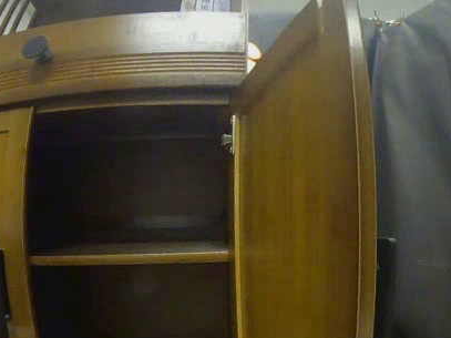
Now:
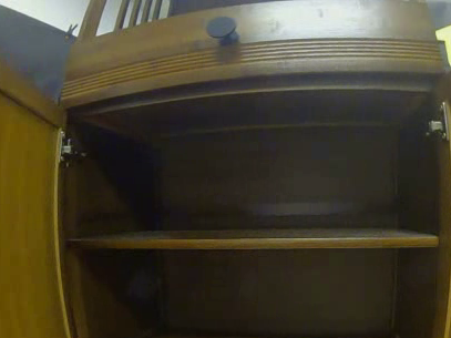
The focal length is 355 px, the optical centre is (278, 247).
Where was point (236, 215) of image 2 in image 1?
[62, 229]
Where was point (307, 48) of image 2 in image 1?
[110, 66]
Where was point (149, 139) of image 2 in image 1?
out of view
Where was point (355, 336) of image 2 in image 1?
out of view
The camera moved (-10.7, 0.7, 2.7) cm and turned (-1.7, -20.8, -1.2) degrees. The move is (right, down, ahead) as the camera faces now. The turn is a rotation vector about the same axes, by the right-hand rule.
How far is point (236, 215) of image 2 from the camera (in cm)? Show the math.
Match in image 1: (62, 229)
Lens distortion: too large to triangulate
Depth ~ 75.3 cm
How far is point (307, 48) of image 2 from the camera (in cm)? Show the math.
Match in image 1: (110, 66)
Lens distortion: too large to triangulate
Depth ~ 39.1 cm
